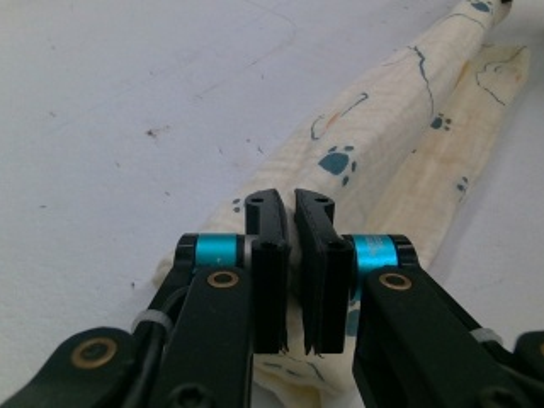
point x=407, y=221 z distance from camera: 17.4 centimeters.
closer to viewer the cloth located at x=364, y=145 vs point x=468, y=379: Point x=468, y=379.
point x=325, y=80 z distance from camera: 24.8 centimeters.
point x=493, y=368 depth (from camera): 5.2 centimeters.
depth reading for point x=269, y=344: 8.1 centimeters.
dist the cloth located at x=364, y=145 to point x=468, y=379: 10.7 centimeters.
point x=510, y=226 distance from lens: 18.6 centimeters.
